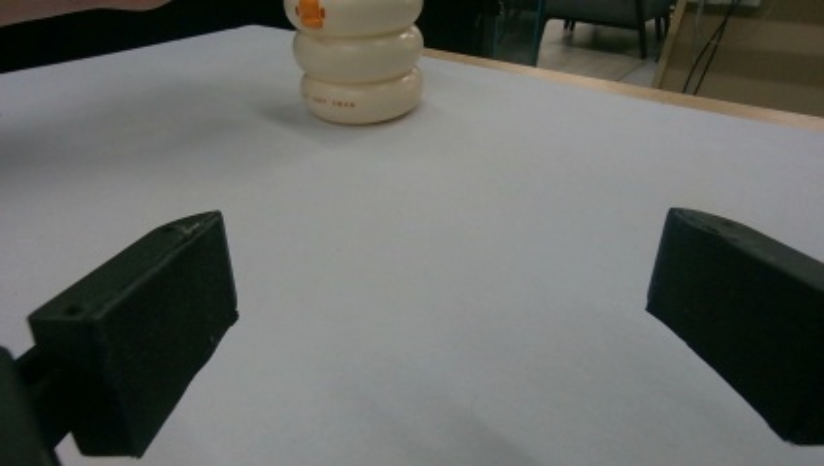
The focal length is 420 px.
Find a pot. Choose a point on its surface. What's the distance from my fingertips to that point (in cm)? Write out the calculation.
Where the fingertips would meet: at (444, 257), depth ≈ 11.2 cm
Pot: at (358, 61), depth ≈ 30.2 cm
Ahead = object depth - fingertip depth = 30.2 - 11.2 = 19.0 cm
Right of the fingertips ≈ -4.7 cm
Down from the fingertips ≈ -12.9 cm
Straight-line distance = √(ahead² + right² + down²) = √(19.0² + (-4.7)² + (-12.9)²) = 23.4 cm
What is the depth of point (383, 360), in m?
0.158
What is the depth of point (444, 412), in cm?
14.0
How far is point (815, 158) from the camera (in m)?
0.266
